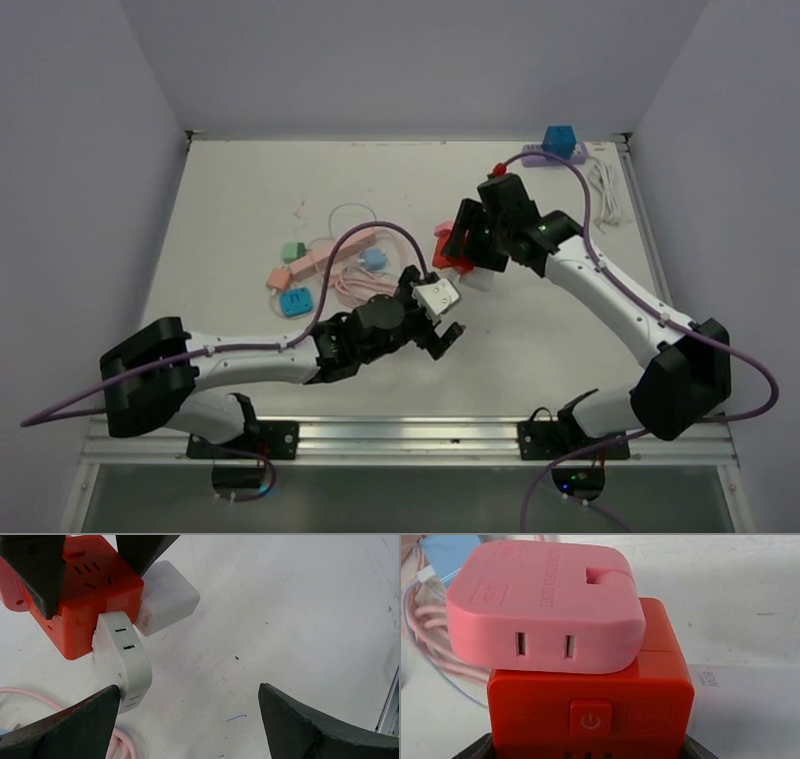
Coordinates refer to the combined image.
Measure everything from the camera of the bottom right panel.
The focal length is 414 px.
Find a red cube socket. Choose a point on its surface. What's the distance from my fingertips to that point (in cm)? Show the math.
Where the fingertips would meet: pixel (587, 744), depth ≈ 14.9 cm
Red cube socket: pixel (585, 725), depth ≈ 12.0 cm
Ahead = object depth - fingertip depth = 12.0 - 14.9 = -2.9 cm
Right of the fingertips ≈ 0.0 cm
Down from the fingertips ≈ -0.9 cm
Total distance = sqrt(ahead^2 + right^2 + down^2) = sqrt((-2.9)^2 + 0.0^2 + (-0.9)^2) = 3.0 cm
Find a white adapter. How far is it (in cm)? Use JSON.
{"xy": [760, 720], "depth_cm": 14.6}
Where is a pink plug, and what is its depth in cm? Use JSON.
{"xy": [548, 608], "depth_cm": 10.7}
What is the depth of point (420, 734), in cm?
43.3
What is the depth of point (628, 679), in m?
0.11
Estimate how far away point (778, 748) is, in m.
0.15
